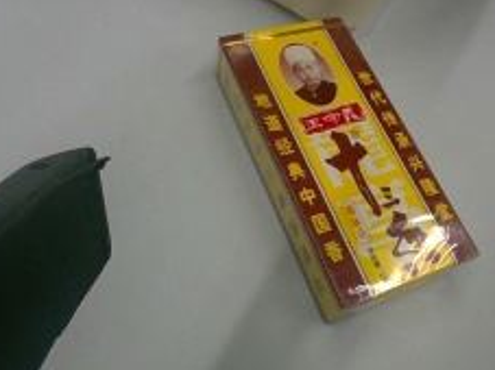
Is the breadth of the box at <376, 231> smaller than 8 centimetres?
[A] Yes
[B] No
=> [A] Yes
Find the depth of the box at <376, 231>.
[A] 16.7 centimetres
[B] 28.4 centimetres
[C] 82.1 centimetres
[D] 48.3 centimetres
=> [A] 16.7 centimetres
